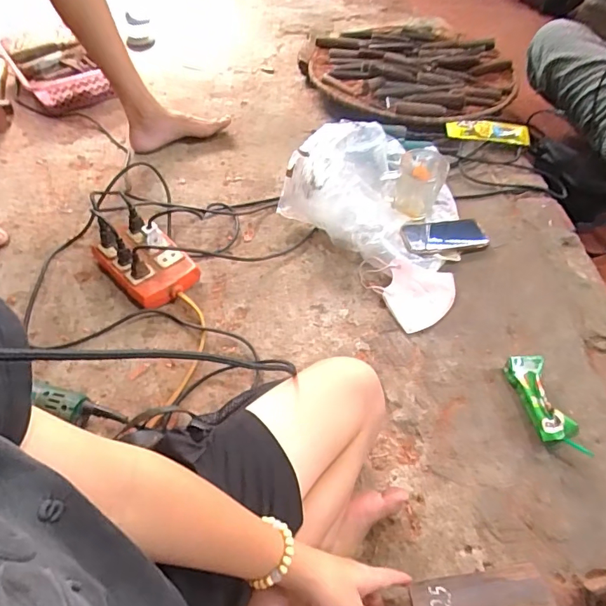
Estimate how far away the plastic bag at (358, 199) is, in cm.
79.4
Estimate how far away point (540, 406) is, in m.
0.560
